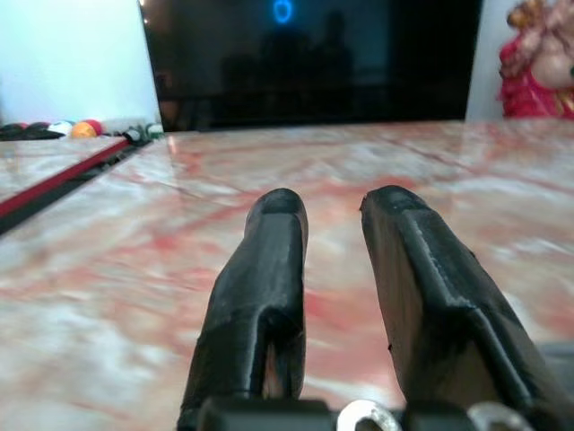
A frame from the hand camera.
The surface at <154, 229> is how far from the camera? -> About 36.4 cm.
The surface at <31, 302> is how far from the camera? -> About 26.5 cm.
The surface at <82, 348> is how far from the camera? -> About 21.7 cm.
